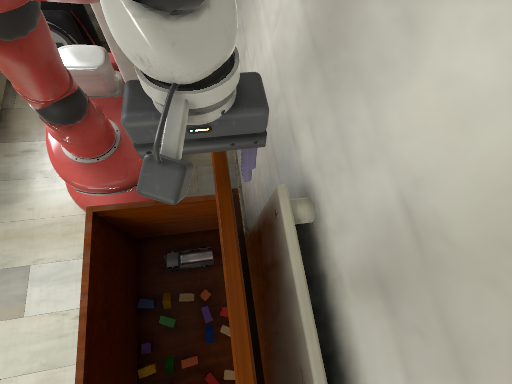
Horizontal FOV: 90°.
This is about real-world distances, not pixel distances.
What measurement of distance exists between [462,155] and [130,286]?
106.4 cm

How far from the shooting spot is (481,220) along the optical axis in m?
0.161

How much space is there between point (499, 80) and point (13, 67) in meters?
0.565

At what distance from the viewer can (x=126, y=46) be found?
0.133 meters

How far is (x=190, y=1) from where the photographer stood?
0.121m

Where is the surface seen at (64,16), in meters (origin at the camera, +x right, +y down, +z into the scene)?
(-0.745, -0.682, 0.999)

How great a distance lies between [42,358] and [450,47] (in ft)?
4.614

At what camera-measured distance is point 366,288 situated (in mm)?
293

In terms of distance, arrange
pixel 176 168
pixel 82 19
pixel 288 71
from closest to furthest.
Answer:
pixel 176 168 → pixel 288 71 → pixel 82 19

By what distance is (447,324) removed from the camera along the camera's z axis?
19.2 cm

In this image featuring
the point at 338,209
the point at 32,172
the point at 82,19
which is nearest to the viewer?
the point at 338,209

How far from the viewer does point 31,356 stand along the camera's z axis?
95.2 centimetres

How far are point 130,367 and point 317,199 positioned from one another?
92.5 centimetres

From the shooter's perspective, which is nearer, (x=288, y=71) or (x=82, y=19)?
(x=288, y=71)

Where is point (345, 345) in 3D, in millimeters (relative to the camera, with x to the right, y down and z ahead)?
(123, 211, 353)

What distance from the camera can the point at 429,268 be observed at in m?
0.203

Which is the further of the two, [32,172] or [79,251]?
[32,172]

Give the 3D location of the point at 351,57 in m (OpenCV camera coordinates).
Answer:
(0.104, -0.146, 0.279)

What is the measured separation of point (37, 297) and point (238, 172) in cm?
96.4

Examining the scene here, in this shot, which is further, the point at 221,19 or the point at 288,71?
the point at 288,71

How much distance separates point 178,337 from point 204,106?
1073 mm

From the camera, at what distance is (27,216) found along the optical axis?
1113mm

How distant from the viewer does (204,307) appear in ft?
3.347
